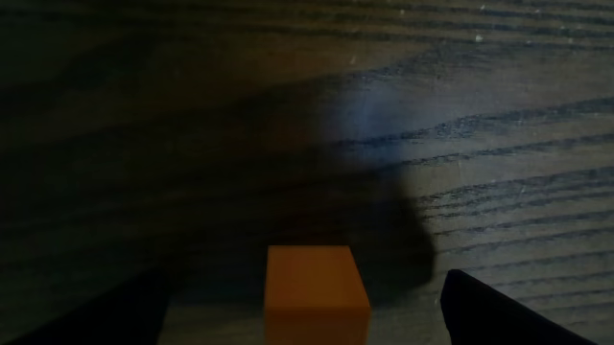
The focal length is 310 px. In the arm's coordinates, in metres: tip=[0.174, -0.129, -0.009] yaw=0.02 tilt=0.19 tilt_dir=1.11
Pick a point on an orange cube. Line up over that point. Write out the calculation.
Orange cube: at (317, 293)
Going straight down, the gripper lands at: (301, 287)
Error right in the image: about 0.002 m
Error up in the image: about 0.011 m
Image right, in the arm's axes = (cos(yaw), sin(yaw)) = (cos(0.02), sin(0.02)) = (1.000, 0.020)
Image up, in the arm's axes = (-sin(yaw), cos(yaw)) = (-0.020, 1.000)
Move = error right * image right + error up * image up = 0.002 * (1.000, 0.020) + 0.011 * (-0.020, 1.000) = (0.002, 0.011) m
New position = tip + move = (0.174, -0.129) + (0.002, 0.011) = (0.176, -0.118) m
Distance to move = sqrt(0.002^2 + 0.011^2) = 0.011 m
Already lined up (within 0.02 m)? 0.011 < 0.02, so yes
